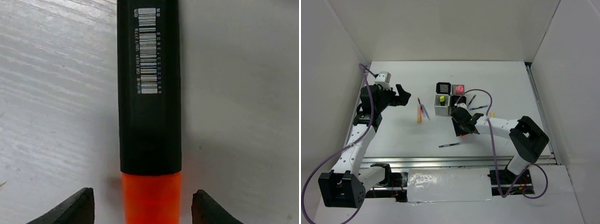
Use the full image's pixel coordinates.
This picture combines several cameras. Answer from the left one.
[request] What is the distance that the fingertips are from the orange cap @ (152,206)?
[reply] 0.8 centimetres.
